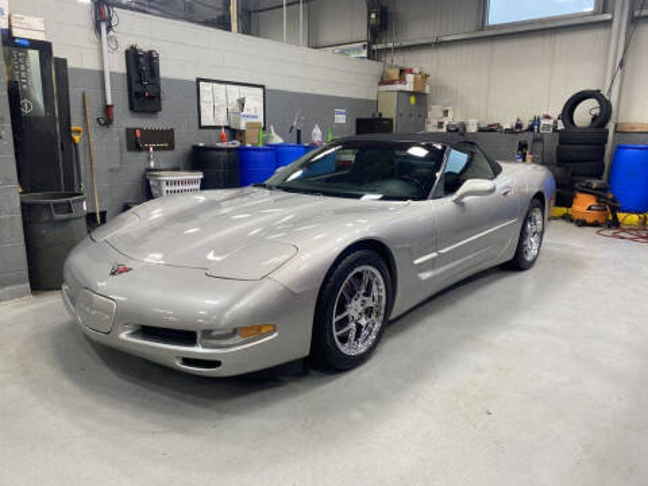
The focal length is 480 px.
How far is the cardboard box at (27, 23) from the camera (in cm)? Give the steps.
Endpoints: (9, 21), (44, 23)
Actual size: about 32.1 cm
Size in pixels = sqrt((44 - 9)^2 + (23 - 21)^2) = 35 px
Distance = focal length * actual size / size in pixels = 480 * 32.1 / 35 = 440.2 cm
